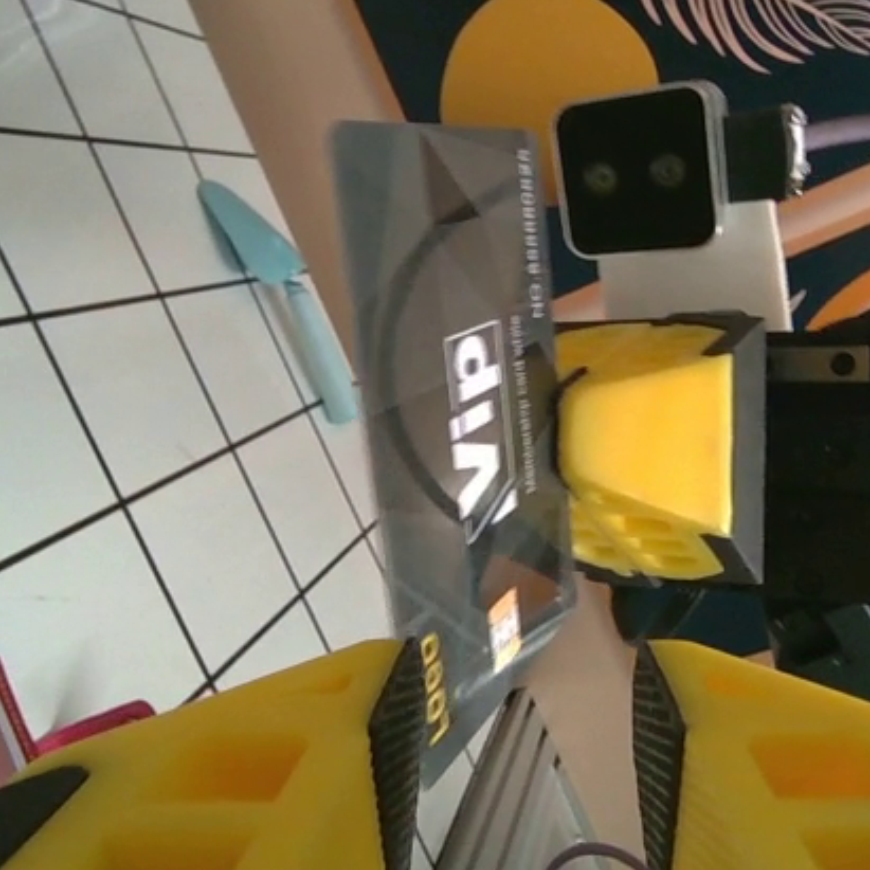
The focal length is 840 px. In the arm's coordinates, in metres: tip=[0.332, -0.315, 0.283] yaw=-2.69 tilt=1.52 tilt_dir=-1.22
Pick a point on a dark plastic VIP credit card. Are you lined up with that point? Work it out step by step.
Dark plastic VIP credit card: pixel (437, 329)
Where the gripper would land, going straight down: left of the image
Gap right in the image ≈ -0.028 m, after correcting for the viewing angle (in raw pixels, the point is right of the landing spot)
Gap up in the image ≈ 0.034 m
Image right, in the arm's axes = (cos(yaw), sin(yaw)) = (cos(-2.69), sin(-2.69)) = (-0.900, -0.436)
Image up, in the arm's axes = (-sin(yaw), cos(yaw)) = (0.436, -0.900)
Move = gap right × image right + gap up × image up = -0.028 × (-0.900, -0.436) + 0.034 × (0.436, -0.900) = (0.040, -0.018) m
New position = tip + move = (0.332, -0.315) + (0.040, -0.018) = (0.372, -0.333) m
Length of the move = √(0.040² + (-0.018)²) = 0.044 m
Lined up (within 0.02 m)? 0.044 ≥ 0.02, so no
